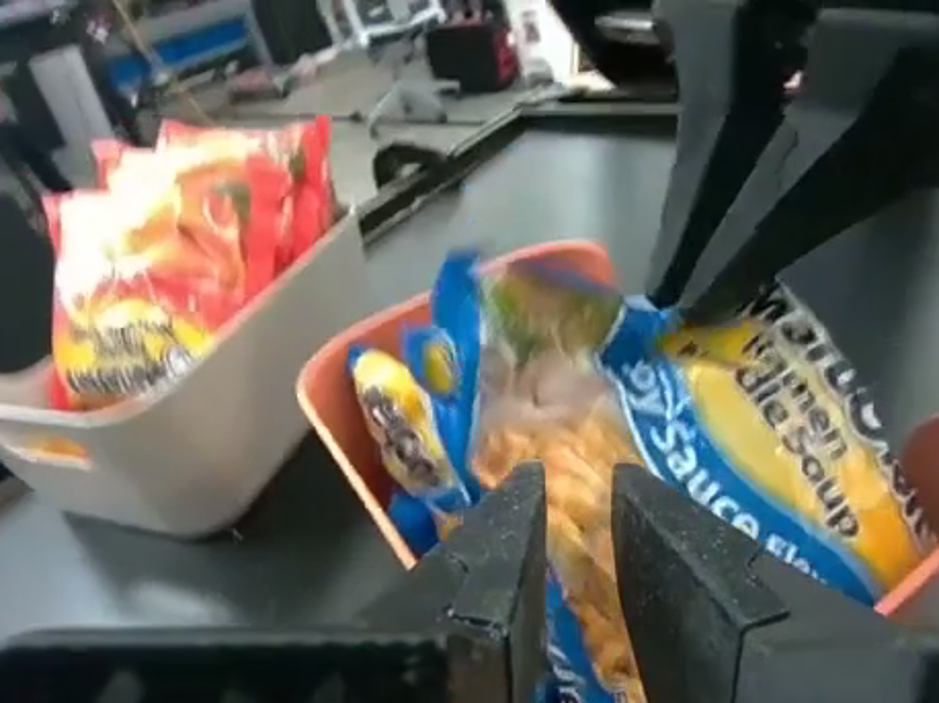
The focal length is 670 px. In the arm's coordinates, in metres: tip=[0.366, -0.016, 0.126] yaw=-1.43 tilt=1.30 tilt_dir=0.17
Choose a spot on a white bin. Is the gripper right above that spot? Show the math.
White bin: at (187, 449)
Going straight down, the gripper lands at: (600, 682)
Gap right in the image ≈ -0.163 m
Gap up in the image ≈ 0.131 m
Image right, in the arm's axes = (cos(yaw), sin(yaw)) = (cos(-1.43), sin(-1.43)) = (0.140, -0.990)
Image up, in the arm's axes = (-sin(yaw), cos(yaw)) = (0.990, 0.140)
Move = gap right * image right + gap up * image up = -0.163 * (0.140, -0.990) + 0.131 * (0.990, 0.140) = (0.107, 0.180) m
New position = tip + move = (0.366, -0.016) + (0.107, 0.180) = (0.473, 0.164) m
Length of the move = sqrt(0.107^2 + 0.180^2) = 0.209 m
Lined up (within 0.02 m)? 0.209 >= 0.02, so no
